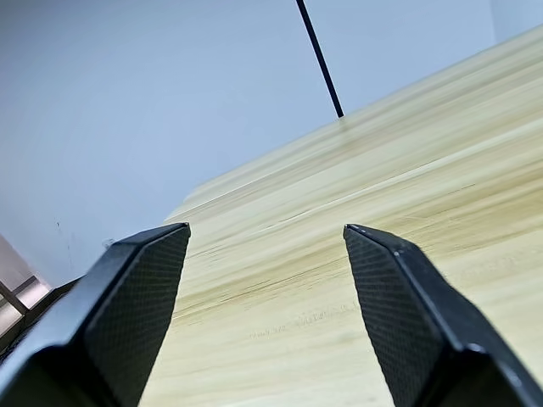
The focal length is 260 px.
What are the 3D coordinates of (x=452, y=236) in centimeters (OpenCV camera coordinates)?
(13.0, 1.4, 18.7)

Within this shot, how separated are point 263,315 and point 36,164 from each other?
62.12 inches

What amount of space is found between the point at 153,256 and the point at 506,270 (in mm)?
183

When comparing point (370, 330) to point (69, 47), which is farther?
point (69, 47)

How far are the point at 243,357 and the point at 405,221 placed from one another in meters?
0.172

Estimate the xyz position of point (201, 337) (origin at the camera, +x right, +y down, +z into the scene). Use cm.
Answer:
(-5.9, 9.9, 21.2)

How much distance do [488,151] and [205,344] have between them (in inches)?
12.64

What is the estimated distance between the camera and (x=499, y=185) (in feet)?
0.687

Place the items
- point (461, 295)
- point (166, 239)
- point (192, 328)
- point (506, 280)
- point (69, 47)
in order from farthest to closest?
point (69, 47)
point (192, 328)
point (506, 280)
point (166, 239)
point (461, 295)

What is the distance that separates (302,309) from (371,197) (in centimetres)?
15.9

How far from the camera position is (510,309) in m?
0.127

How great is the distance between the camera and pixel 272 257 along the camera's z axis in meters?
0.273

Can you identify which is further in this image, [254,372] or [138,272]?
[254,372]

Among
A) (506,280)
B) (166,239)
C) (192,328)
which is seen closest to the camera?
(166,239)

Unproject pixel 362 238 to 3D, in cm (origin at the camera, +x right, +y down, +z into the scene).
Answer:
(2.9, 0.7, 8.4)

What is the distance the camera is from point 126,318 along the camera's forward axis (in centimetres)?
6.1

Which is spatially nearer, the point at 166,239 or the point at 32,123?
the point at 166,239

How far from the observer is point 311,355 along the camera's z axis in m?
0.153

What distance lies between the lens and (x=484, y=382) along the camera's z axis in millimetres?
43

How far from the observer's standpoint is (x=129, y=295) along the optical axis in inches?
2.44

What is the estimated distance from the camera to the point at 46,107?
108.9 centimetres

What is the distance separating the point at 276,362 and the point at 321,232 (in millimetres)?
144

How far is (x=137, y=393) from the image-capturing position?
6.6cm
